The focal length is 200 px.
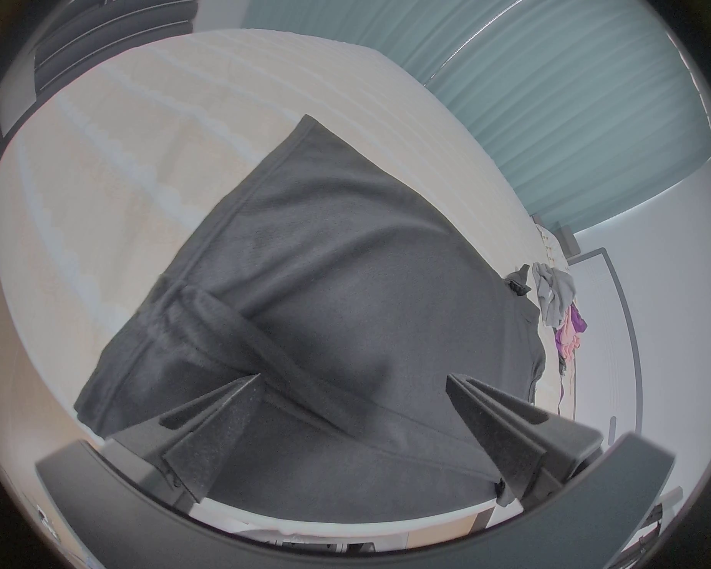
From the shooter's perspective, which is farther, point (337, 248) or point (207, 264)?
point (337, 248)

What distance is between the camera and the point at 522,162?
103.2 cm

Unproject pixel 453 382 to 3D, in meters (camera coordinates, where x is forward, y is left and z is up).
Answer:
(0.085, -0.048, -0.048)

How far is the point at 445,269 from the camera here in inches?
8.37

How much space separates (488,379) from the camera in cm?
20.9

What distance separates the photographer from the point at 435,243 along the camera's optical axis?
0.21 m

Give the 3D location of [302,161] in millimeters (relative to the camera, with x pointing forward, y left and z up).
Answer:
(152, 46, 106)

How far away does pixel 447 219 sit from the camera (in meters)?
0.24

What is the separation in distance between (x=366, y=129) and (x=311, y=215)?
0.631ft

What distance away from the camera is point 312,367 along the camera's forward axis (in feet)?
0.37

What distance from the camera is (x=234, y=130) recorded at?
130 millimetres

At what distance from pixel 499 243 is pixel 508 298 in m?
0.14

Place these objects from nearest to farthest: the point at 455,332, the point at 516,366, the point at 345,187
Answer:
the point at 345,187
the point at 455,332
the point at 516,366

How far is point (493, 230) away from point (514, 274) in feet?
0.35

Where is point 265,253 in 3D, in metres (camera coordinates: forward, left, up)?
(0.117, 0.056, 0.019)

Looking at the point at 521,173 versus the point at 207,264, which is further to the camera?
the point at 521,173

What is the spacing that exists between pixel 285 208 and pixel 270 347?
0.09m

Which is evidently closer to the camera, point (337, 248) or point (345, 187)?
point (337, 248)

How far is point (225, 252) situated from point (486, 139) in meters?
1.71

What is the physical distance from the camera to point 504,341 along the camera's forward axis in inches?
9.98

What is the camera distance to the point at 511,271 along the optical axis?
36.9 centimetres

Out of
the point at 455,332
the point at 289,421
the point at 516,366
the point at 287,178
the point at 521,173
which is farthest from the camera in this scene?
the point at 521,173

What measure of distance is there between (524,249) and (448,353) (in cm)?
62.2
